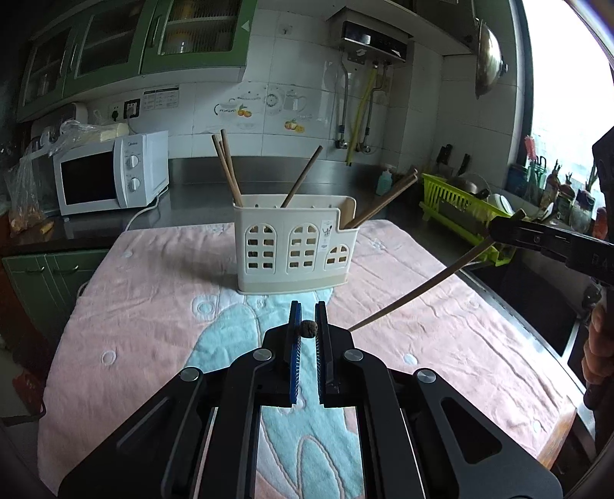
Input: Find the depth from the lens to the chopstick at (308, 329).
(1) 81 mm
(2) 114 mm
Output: 2
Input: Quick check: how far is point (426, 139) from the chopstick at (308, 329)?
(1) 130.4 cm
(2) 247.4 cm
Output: 1
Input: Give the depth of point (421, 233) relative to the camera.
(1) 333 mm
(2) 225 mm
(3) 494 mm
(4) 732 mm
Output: 4
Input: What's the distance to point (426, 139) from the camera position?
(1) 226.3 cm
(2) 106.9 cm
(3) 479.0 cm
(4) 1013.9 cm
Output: 2
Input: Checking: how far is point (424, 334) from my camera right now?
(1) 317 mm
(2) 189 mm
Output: 1
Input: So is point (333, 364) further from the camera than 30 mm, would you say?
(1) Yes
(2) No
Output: 1
